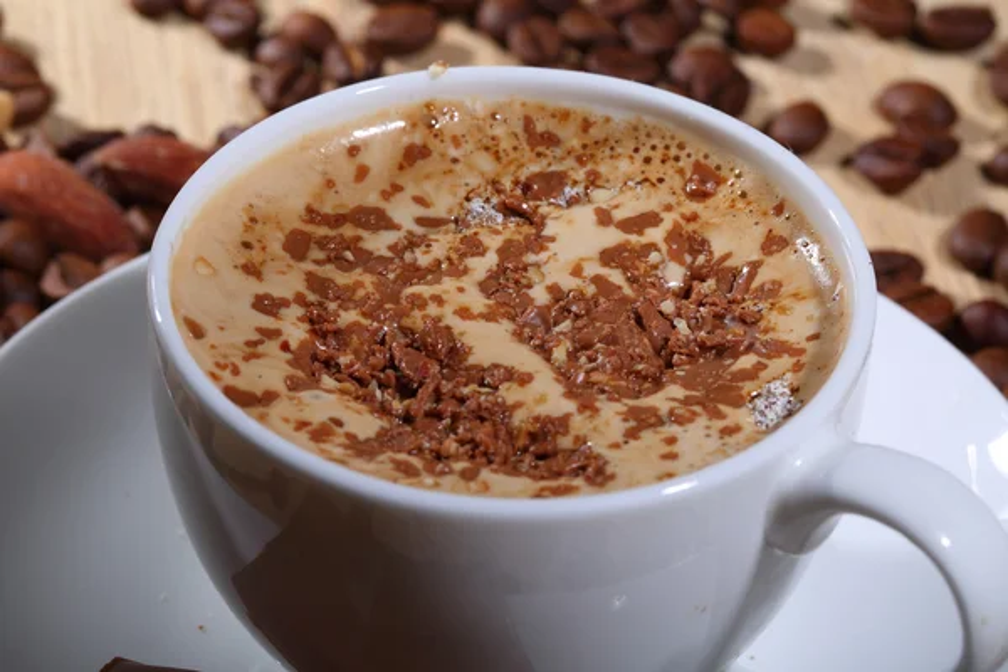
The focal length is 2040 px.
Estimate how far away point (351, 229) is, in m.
0.213
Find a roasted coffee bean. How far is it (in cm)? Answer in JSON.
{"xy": [711, 78], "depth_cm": 30.6}
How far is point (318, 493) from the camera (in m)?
0.184
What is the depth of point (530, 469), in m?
0.190
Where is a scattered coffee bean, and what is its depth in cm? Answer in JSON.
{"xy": [916, 105], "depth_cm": 30.9}
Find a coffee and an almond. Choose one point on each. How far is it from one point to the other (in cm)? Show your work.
Coffee: pixel (509, 298), depth ≈ 20.4 cm
Almond: pixel (150, 165), depth ≈ 27.5 cm
Gap across the image ≈ 5.2 cm
Depth gap = 27.5 − 20.4 = 7.1 cm
Total distance = √(gap across the image² + depth gap²) = √(5.2² + 7.1²) = 8.8 cm
